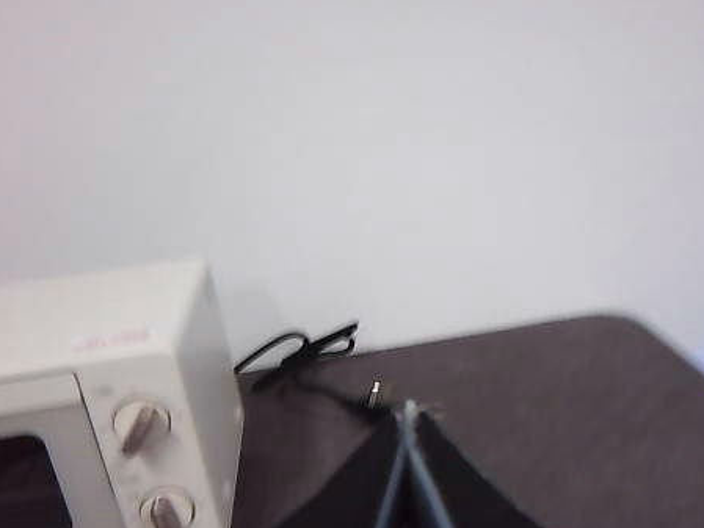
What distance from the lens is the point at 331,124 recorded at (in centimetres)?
79.3

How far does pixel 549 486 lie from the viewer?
23.56 inches

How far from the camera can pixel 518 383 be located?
0.780 meters

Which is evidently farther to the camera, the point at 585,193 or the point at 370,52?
the point at 585,193

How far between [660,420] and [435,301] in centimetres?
31.5

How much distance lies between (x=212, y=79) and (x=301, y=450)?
0.396 m

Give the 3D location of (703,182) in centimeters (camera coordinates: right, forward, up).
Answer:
(43.6, 85.6, 10.2)

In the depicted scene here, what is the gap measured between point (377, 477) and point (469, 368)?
743 mm

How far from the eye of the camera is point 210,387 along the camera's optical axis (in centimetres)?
57.9

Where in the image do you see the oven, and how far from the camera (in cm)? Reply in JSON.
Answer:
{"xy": [60, 422], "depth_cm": 48.9}

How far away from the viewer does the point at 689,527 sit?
0.527m

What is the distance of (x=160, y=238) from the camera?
822 millimetres

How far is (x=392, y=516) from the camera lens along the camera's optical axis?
0.105 metres

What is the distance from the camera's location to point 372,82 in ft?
2.557

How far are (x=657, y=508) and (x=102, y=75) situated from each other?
664 mm

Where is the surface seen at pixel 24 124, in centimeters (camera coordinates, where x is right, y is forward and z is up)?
(-33.3, 76.3, 14.2)

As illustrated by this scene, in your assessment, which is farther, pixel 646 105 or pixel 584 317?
pixel 584 317

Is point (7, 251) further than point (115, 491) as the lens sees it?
Yes
